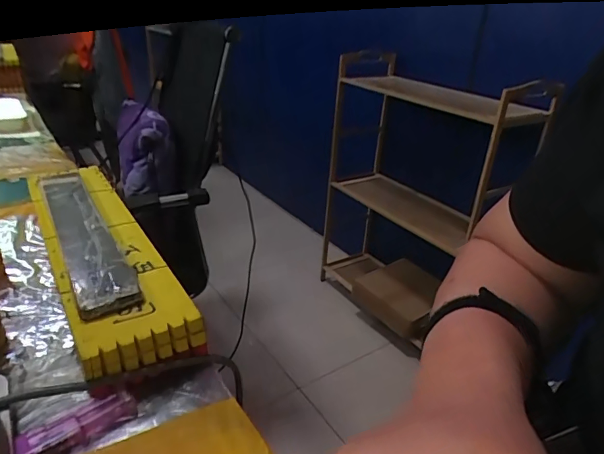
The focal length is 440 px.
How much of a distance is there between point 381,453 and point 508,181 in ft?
3.69

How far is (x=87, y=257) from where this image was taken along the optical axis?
1.216 ft

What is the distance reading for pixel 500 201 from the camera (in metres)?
0.38

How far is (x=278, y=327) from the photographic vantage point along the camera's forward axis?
6.012 ft

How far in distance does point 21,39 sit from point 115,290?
2.65 m

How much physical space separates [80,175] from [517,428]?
0.54 m

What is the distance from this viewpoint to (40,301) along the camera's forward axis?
0.39 meters

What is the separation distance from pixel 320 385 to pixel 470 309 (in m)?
1.22

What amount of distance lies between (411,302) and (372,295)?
0.447 ft

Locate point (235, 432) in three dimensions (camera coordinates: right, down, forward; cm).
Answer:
(-4.1, 12.8, 27.8)

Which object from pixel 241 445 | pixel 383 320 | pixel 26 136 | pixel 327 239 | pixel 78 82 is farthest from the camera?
pixel 78 82

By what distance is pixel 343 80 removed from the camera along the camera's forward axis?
4.789 feet

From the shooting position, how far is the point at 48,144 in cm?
82.5

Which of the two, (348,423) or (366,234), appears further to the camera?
(366,234)

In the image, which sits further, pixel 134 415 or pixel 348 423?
pixel 348 423

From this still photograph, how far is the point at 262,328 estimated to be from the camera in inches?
70.95

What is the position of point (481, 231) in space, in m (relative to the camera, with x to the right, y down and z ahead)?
(0.160, 0.004, 0.398)

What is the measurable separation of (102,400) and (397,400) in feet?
4.24

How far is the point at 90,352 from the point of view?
283 mm

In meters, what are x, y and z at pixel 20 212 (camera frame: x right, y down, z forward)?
(-0.350, -0.018, 0.553)

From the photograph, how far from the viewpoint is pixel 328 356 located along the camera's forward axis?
146.5cm

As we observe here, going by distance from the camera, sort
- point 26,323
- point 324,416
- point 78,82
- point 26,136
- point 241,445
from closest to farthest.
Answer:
1. point 241,445
2. point 26,323
3. point 26,136
4. point 324,416
5. point 78,82

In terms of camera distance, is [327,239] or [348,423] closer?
[348,423]
